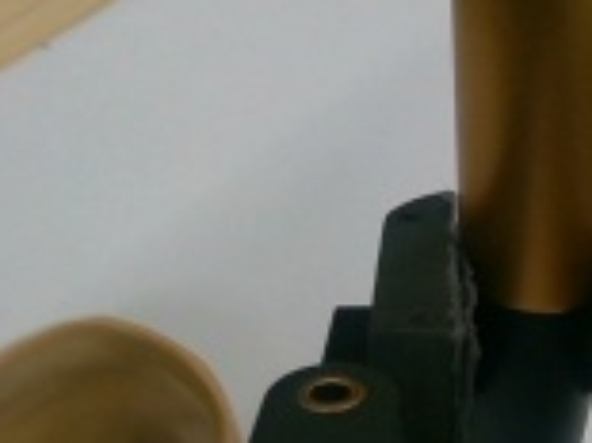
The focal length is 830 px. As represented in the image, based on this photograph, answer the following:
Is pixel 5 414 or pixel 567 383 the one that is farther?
pixel 5 414

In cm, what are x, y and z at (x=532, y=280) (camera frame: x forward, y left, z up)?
(8.6, -2.6, -0.6)

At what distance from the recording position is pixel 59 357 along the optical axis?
0.718 feet

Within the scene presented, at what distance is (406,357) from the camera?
0.077 m

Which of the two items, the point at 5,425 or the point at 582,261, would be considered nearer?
the point at 582,261

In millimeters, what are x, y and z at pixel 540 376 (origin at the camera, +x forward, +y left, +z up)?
(91, -28, -18)

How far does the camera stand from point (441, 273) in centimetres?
8.6

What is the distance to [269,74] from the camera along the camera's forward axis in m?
0.367

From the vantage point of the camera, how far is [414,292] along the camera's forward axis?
83mm

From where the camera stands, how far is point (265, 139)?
0.345 m

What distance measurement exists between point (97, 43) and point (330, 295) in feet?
0.537

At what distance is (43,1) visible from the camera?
42.6 centimetres

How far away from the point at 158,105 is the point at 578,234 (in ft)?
0.960

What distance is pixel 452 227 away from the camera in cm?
9.5

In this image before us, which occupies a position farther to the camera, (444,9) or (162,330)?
(444,9)

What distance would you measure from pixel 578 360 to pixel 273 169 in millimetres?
251
